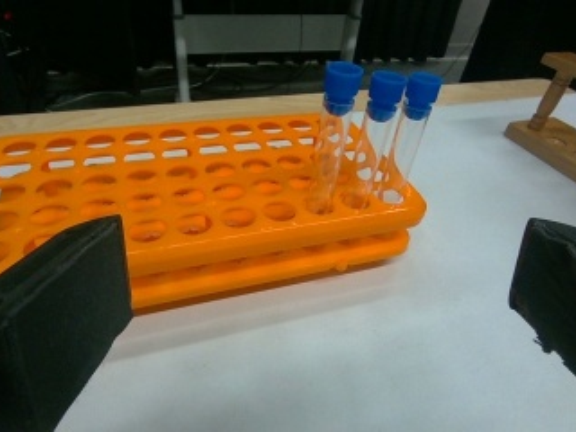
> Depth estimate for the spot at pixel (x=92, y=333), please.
About 7.4 cm
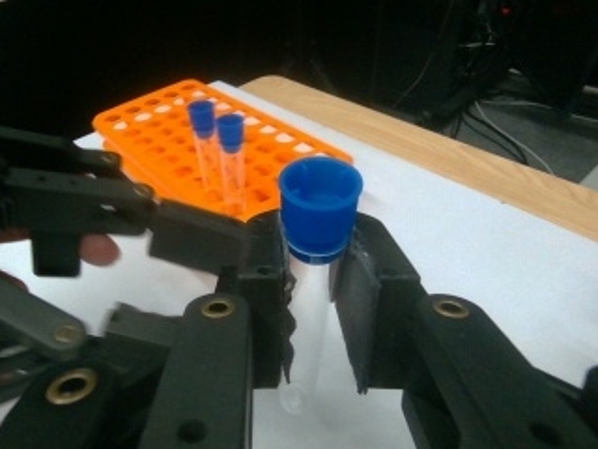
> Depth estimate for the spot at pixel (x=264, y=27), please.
About 141.4 cm
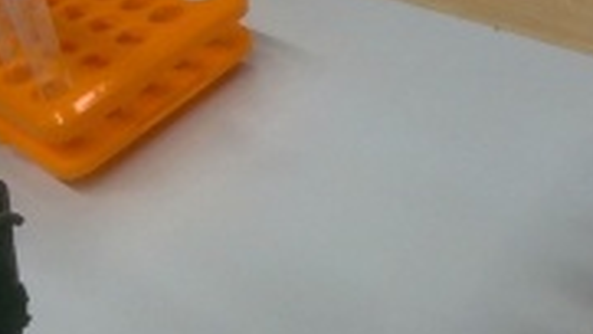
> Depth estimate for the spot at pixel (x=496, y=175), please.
About 30.0 cm
